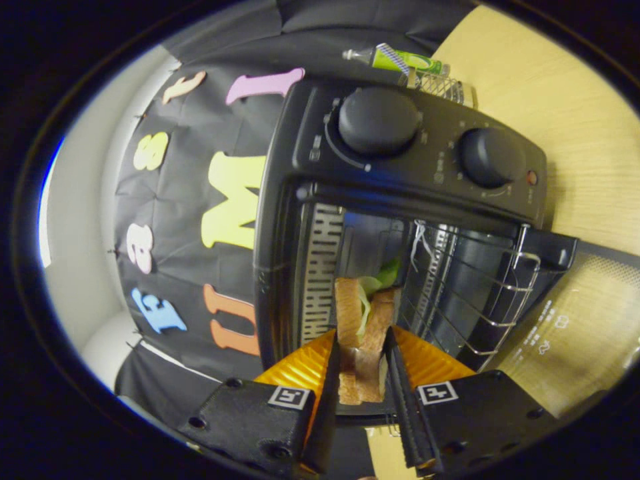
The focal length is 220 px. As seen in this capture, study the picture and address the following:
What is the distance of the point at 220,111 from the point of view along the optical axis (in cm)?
66.3

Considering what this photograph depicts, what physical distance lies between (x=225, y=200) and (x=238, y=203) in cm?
6.4

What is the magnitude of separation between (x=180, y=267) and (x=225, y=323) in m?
0.32

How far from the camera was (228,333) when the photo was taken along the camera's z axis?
2.357 feet

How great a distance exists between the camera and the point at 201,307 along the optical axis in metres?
0.75

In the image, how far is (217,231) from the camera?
0.69 metres

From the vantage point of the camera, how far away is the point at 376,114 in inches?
2.92

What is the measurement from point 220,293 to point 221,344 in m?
0.27

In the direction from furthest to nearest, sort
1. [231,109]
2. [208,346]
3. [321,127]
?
[208,346] > [231,109] > [321,127]

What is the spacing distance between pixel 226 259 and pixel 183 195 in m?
0.37

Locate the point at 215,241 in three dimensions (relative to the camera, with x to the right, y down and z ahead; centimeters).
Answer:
(-36.9, 0.3, 70.0)

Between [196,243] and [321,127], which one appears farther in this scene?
[196,243]

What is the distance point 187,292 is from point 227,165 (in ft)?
1.92

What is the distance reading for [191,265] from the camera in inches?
29.29

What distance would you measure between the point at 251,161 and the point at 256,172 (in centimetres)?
5.3

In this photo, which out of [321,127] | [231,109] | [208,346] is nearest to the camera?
[321,127]

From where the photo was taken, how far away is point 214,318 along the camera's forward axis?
2.397 ft

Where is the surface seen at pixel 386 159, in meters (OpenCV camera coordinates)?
(0.028, -0.041, 0.087)

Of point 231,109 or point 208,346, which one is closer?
point 231,109

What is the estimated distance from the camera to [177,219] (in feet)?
2.47

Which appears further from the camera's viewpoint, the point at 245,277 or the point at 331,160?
the point at 245,277

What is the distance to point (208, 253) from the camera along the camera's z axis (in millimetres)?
713

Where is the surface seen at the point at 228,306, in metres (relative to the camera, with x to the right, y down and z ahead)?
(-0.339, 0.263, 0.705)
